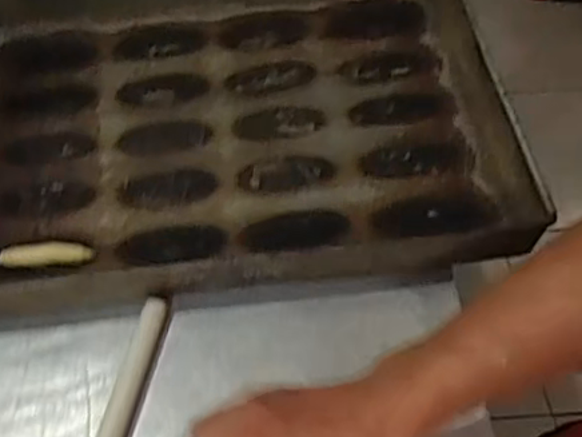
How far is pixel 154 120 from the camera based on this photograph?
724 mm

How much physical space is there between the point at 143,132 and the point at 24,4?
0.197m

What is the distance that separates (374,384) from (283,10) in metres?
0.482

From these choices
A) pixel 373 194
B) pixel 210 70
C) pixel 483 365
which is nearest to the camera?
pixel 483 365

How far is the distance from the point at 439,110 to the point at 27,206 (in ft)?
1.326

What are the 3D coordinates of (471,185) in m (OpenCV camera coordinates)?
(0.163, -0.031, 0.699)

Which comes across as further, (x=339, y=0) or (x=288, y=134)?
(x=339, y=0)

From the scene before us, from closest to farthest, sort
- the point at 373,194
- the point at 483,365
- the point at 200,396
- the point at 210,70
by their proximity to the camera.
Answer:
the point at 483,365
the point at 200,396
the point at 373,194
the point at 210,70

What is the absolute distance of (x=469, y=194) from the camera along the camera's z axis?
2.273 feet

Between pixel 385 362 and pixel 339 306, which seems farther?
pixel 339 306

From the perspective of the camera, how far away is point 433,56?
78.0 cm

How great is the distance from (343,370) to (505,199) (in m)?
0.209

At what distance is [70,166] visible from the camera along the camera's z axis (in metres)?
0.701

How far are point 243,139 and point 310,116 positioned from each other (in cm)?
7.1

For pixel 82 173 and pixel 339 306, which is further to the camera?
pixel 82 173

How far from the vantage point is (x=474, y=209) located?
67.6cm

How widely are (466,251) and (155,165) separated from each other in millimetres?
292

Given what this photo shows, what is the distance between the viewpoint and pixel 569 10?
82.10 inches

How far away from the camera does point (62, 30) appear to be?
2.569 ft

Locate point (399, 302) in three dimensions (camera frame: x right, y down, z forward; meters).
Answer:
(0.089, 0.070, 0.635)

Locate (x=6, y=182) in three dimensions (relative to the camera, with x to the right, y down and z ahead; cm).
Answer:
(-26.6, -3.4, 68.4)

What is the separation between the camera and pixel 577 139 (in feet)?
6.379

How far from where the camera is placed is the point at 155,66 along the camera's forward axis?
0.754 m
